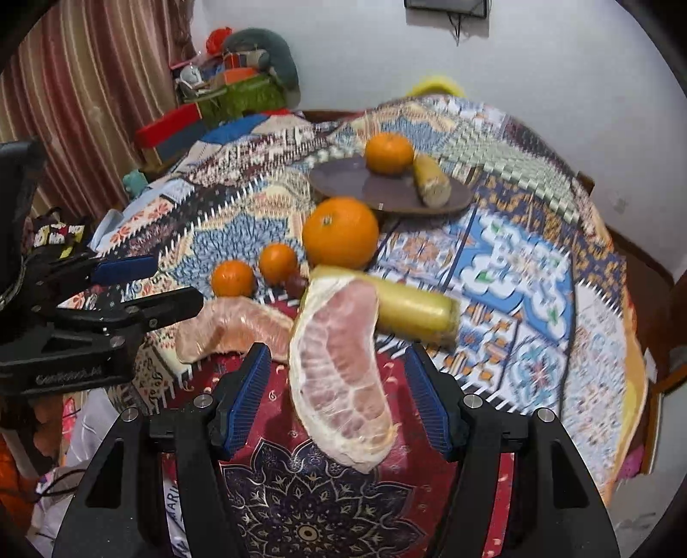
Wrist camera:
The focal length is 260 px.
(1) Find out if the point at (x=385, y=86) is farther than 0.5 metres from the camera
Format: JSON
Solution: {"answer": true}
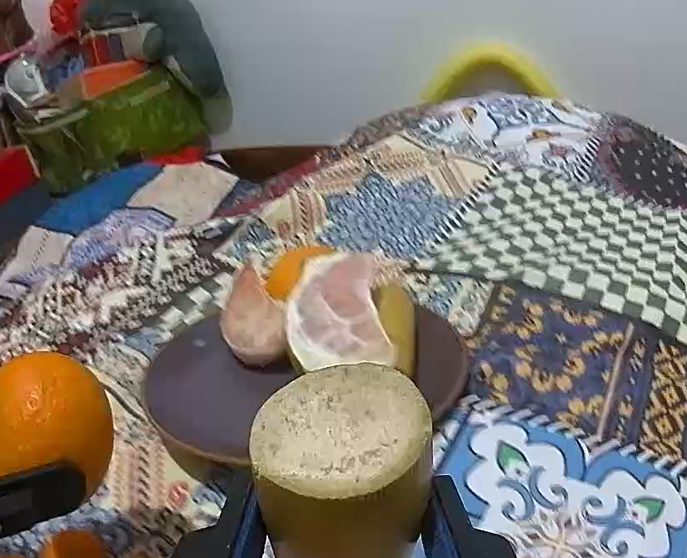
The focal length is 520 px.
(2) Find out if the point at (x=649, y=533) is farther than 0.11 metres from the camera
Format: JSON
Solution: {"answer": true}
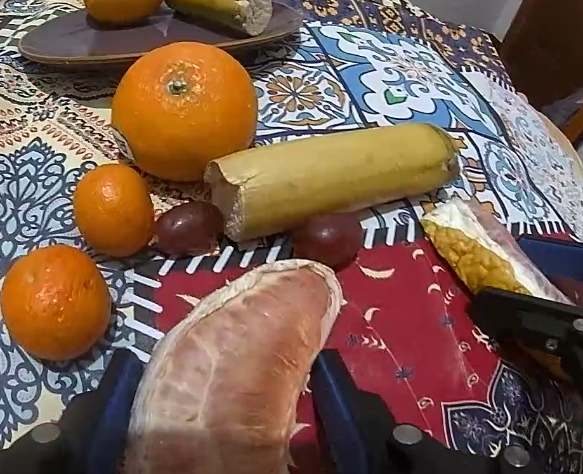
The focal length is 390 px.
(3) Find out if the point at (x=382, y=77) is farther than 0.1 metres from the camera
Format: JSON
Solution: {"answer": true}
